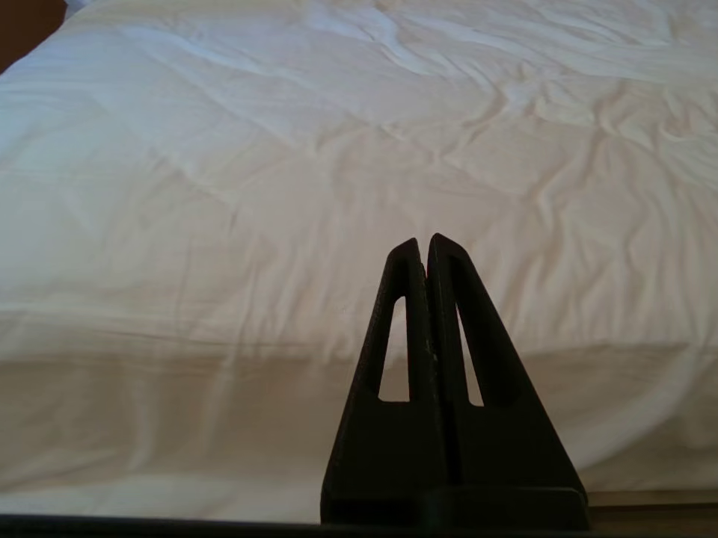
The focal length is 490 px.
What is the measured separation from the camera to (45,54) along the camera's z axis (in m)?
0.70

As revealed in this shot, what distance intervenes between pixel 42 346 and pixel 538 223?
0.42 m

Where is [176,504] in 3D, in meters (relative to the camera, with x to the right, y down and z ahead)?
(-0.184, 0.238, 0.492)

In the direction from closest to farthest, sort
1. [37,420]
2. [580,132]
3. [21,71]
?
1. [37,420]
2. [580,132]
3. [21,71]

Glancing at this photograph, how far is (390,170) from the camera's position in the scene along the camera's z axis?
0.48m

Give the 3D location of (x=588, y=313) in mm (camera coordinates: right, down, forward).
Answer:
(185, 36, 382)

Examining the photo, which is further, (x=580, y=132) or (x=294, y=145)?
(x=580, y=132)

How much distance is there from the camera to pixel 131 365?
1.280 feet

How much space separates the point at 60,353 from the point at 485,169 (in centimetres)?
41.2

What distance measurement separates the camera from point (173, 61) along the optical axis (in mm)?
668

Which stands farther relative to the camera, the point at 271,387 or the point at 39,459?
the point at 39,459

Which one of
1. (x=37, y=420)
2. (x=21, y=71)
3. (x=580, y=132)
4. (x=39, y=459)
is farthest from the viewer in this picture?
(x=21, y=71)

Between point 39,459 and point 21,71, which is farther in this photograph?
point 21,71

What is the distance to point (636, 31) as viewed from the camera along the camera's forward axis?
2.772ft

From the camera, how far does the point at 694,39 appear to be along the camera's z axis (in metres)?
0.81

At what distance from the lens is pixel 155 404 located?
418mm

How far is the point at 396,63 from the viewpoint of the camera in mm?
691

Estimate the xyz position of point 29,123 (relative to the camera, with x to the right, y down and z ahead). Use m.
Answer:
(-0.354, -0.157, 0.537)

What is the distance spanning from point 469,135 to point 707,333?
30.5 cm

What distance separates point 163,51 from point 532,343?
2.073 feet

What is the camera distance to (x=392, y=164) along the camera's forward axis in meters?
0.49

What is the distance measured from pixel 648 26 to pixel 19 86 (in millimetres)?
1007

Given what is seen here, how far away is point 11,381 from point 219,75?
1.403 ft
